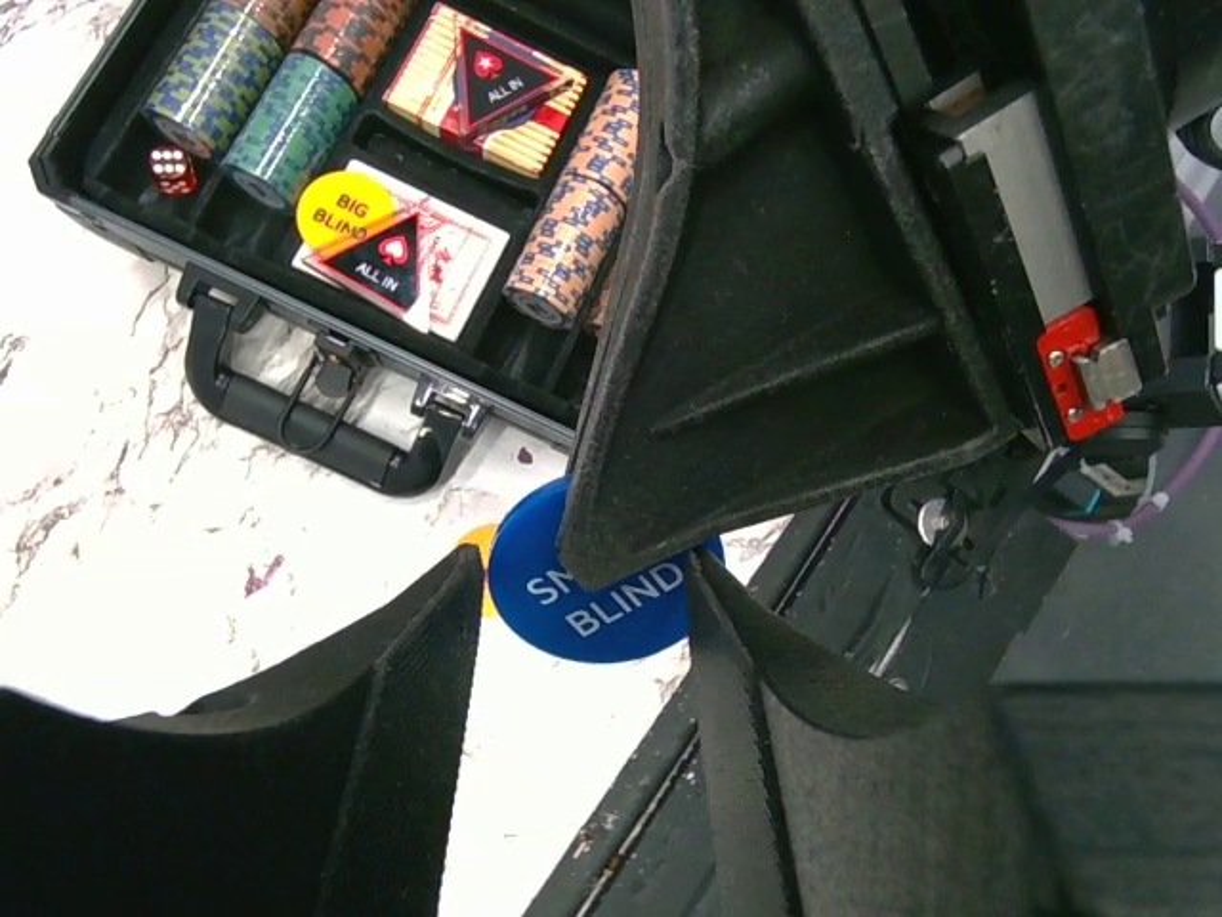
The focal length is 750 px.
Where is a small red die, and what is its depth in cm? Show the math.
Location: (172, 169)
Edges: (173, 144), (173, 195)
Span in the image = 195 - 144 = 51 px
True span ≈ 2.5 cm
Distance from the camera = focal length * true span / span in the image = 750 * 2.5 / 51 = 36.8 cm
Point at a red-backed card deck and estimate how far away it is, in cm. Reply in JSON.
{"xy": [487, 85], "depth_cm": 38.7}
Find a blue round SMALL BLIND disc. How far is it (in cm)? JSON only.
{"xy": [608, 597], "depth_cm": 15.0}
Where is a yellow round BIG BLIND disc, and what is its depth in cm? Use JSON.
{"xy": [344, 207], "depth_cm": 37.6}
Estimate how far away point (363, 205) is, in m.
0.378
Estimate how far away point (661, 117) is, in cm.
9.5
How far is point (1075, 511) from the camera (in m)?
0.442
